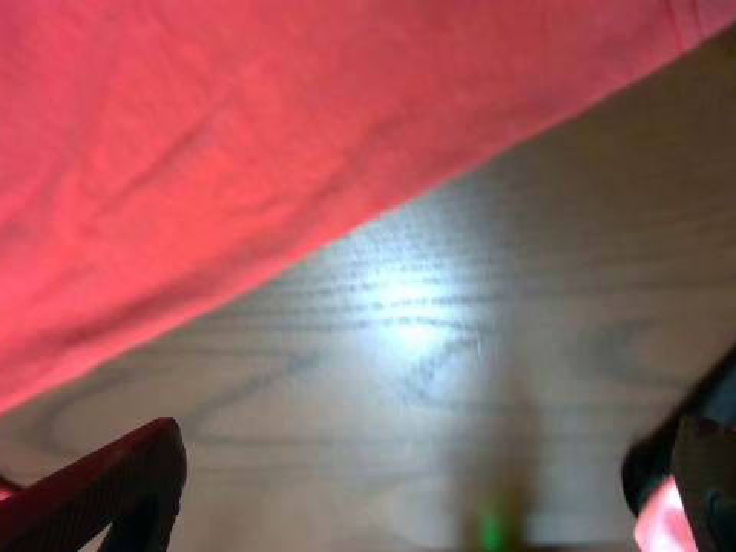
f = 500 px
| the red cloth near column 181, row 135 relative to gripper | 10.1 centimetres left / 3.8 centimetres up / 13.6 centimetres forward |
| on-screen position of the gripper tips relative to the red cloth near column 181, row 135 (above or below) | below |
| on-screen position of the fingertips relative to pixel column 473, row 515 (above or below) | above |
